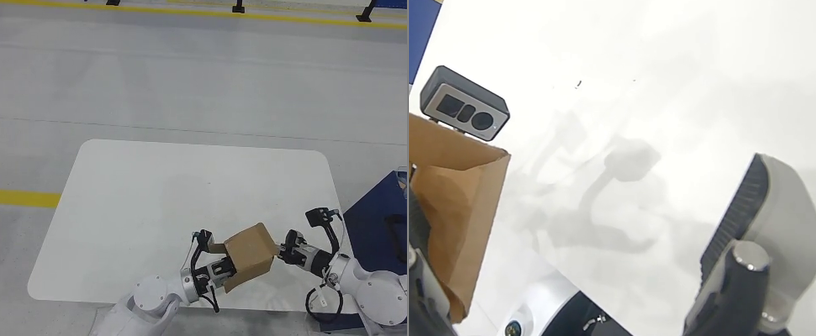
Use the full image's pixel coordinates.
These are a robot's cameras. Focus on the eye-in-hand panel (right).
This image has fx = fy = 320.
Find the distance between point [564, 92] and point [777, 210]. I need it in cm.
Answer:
35 centimeters
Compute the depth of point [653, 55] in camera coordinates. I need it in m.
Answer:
0.34 meters
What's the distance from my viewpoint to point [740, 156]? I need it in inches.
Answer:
11 inches
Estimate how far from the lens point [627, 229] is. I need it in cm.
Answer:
32 centimeters
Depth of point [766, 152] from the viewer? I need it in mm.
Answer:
277 millimeters
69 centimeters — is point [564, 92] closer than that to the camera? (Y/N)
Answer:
Y
